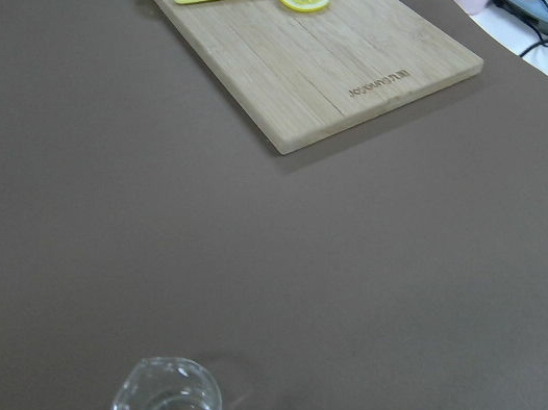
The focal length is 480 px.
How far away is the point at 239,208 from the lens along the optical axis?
371 mm

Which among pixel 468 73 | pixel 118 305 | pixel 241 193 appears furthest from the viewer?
pixel 468 73

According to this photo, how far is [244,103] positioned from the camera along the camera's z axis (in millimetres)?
432

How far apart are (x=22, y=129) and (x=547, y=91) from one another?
0.495 meters

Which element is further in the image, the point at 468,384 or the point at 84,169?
the point at 84,169

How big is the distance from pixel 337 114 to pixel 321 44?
4.19 inches

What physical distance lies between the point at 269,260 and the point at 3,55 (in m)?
0.353

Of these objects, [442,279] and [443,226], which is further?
[443,226]

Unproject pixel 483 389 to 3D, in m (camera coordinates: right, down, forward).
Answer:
(0.127, 0.112, 0.290)

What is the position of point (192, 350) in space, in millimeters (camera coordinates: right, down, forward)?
(-50, 90, 302)

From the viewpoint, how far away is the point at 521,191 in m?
0.388

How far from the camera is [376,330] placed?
31.3 cm

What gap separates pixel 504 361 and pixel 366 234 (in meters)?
0.122

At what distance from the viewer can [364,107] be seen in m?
0.421

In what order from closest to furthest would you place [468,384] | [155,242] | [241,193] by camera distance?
[468,384] < [155,242] < [241,193]

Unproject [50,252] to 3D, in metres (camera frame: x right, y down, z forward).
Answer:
(-0.156, 0.033, 0.344)

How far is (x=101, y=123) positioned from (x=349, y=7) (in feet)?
0.964

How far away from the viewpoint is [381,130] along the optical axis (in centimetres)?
42.9

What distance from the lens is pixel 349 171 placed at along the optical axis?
39.7 cm

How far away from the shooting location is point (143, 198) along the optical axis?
37.5 cm

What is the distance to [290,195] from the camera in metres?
0.380

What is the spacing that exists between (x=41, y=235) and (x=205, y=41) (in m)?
0.245
